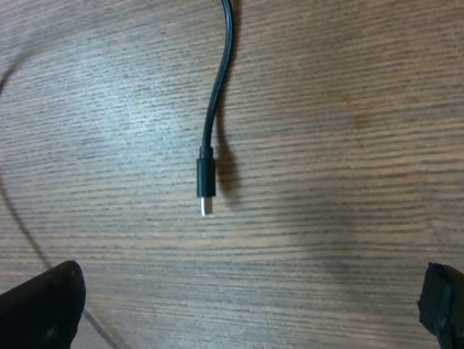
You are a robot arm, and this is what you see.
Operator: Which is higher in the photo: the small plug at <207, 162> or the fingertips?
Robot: the small plug at <207, 162>
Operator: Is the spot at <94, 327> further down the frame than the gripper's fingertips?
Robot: yes
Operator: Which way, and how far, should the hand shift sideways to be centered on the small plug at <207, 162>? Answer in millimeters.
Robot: 21 millimeters left
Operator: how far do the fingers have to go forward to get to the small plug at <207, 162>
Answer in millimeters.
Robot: 61 millimeters
